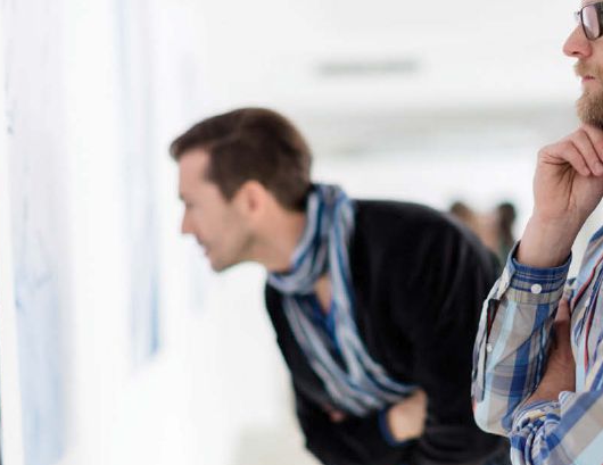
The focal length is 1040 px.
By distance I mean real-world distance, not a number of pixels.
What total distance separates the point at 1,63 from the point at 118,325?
3.56 feet

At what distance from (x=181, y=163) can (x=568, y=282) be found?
1.06 metres

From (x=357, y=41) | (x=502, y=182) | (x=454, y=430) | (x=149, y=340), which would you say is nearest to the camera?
(x=454, y=430)

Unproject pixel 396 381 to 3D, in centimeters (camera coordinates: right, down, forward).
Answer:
(19, 29, 205)

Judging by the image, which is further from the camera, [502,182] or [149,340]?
[502,182]

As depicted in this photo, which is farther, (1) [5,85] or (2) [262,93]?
(2) [262,93]

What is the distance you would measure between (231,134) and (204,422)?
124 inches

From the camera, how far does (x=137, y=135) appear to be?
295cm

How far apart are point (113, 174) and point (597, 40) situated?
1469 millimetres

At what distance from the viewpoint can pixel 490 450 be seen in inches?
74.6

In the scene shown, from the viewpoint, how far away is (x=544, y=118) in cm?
1071

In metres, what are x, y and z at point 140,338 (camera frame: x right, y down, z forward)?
(-0.43, 0.28, 2.80)

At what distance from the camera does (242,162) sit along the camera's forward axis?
2153 mm

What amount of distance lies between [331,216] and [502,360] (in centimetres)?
84

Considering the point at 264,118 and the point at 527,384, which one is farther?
the point at 264,118

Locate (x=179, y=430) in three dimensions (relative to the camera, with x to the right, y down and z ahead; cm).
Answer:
(-45, 73, 383)

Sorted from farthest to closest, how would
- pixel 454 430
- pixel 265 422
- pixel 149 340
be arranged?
pixel 265 422, pixel 149 340, pixel 454 430

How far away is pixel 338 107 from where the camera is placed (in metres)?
10.3

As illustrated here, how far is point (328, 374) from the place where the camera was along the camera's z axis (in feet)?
6.84

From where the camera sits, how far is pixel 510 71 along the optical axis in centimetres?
889

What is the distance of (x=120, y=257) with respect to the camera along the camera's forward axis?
2.53m

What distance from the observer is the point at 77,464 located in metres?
1.94

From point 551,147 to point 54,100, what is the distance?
92 centimetres
